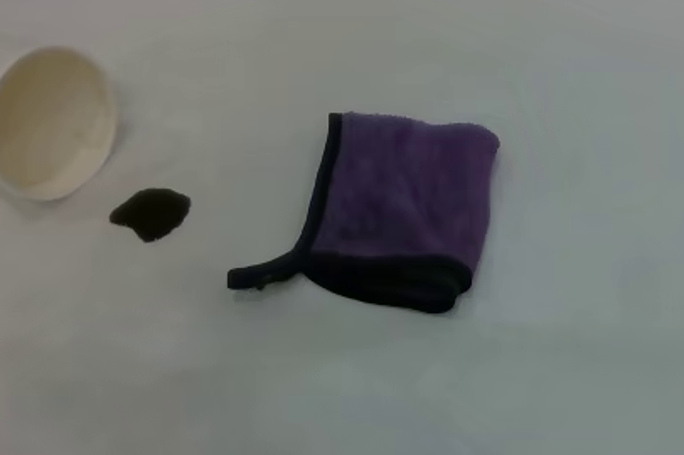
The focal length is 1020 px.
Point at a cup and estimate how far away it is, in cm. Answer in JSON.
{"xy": [49, 122], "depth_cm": 61.7}
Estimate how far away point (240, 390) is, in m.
0.538
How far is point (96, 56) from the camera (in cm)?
66.6
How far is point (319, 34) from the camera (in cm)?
67.4
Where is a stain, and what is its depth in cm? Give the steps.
Pixel: (150, 216)
Edge pixels: (137, 235), (163, 189)
Apparent size = sqrt((163 - 137)**2 + (235 - 189)**2) = 53 px
Real size ~ 3.3 cm
Distance from the camera = focal length * real size / apparent size = 1020 * 3.3 / 53 = 63.5 cm
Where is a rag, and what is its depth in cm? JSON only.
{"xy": [400, 211], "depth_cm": 58.2}
